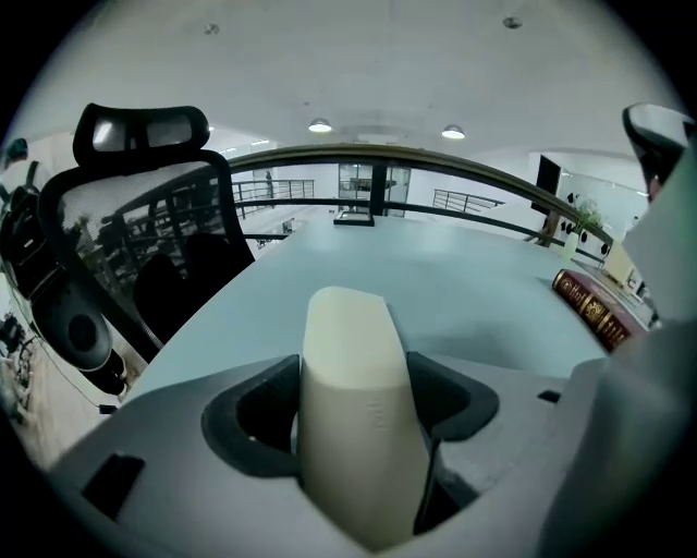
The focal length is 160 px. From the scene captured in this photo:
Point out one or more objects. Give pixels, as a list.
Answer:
- cream block [354, 410]

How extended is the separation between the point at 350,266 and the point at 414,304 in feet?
0.34

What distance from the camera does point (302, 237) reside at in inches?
13.34

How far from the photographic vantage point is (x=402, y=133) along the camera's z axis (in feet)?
13.76

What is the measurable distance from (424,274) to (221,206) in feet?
1.91

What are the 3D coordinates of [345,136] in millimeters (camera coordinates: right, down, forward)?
(-179, -4709, 4581)

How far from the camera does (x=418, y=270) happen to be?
22.9 centimetres

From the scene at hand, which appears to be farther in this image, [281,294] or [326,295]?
[281,294]

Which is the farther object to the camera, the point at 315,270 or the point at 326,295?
the point at 315,270

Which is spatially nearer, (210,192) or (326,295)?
(326,295)

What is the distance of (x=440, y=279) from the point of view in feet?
0.69

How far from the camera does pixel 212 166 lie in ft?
1.16

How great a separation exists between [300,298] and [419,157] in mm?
660

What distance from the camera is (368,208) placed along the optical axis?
2.198 feet

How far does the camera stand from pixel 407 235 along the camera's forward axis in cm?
37.4

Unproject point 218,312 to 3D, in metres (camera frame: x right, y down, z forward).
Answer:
(-0.139, 0.038, 0.143)

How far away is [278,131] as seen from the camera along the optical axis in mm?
3110

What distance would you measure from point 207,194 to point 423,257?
591 millimetres
